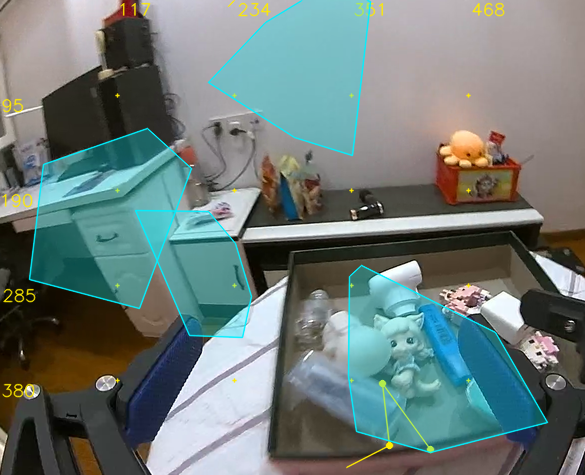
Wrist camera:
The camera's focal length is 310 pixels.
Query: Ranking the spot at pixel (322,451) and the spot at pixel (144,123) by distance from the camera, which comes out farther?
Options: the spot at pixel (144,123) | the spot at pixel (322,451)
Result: the spot at pixel (144,123)
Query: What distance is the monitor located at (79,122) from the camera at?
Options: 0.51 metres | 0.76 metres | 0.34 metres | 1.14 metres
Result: 1.14 metres
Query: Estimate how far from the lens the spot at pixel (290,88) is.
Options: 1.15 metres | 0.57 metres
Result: 1.15 metres
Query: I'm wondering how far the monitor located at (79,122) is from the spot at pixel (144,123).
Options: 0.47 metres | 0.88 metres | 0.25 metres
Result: 0.47 metres
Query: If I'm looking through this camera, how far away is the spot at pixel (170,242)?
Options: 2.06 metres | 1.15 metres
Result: 1.15 metres
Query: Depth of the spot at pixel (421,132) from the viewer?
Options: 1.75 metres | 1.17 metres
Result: 1.17 metres
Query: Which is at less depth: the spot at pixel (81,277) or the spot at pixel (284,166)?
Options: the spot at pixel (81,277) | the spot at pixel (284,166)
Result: the spot at pixel (284,166)
